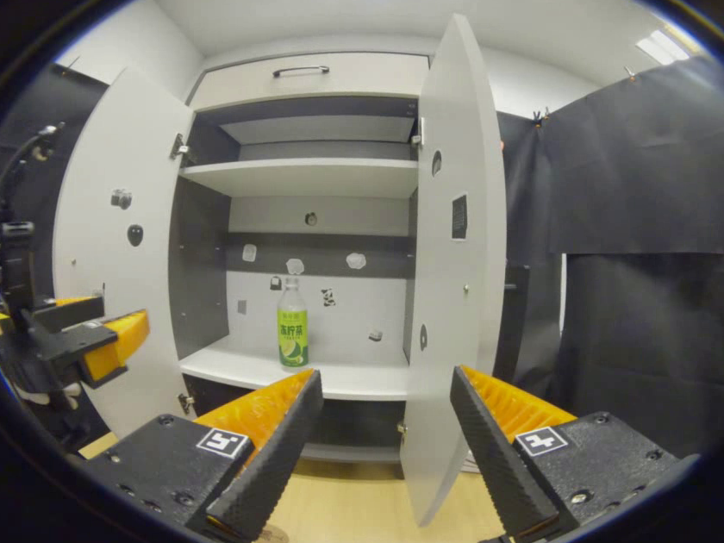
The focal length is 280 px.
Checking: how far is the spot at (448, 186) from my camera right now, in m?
About 0.26 metres.
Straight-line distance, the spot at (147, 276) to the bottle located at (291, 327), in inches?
Best guess: 12 inches.
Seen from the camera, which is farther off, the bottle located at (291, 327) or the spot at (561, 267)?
The farther one is the spot at (561, 267).
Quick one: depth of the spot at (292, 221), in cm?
Roughly 67 centimetres.
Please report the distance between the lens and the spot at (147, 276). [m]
The camera is 0.37 metres from the spot at (147, 276).
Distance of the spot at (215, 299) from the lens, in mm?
628 millimetres, roughly.
